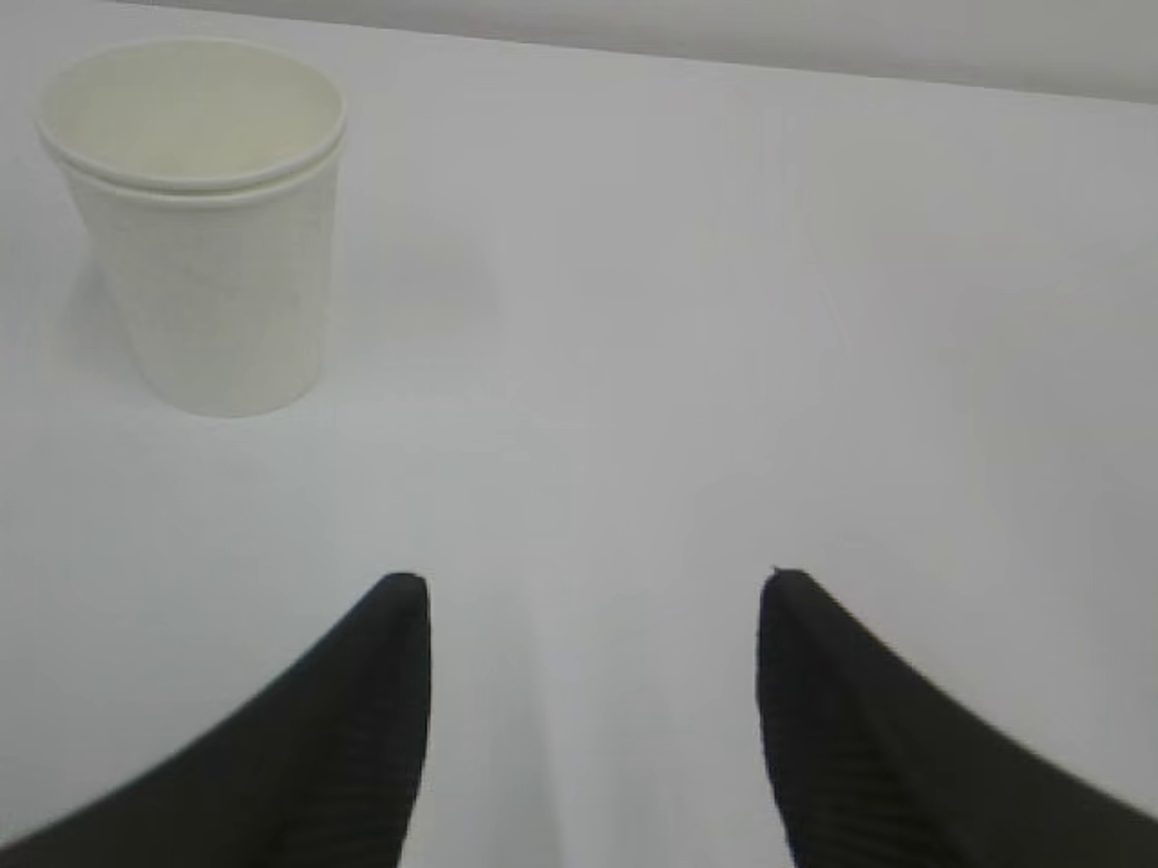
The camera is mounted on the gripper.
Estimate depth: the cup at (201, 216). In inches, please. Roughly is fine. About 8 inches
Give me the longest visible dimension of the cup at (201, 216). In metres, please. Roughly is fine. About 0.10 metres
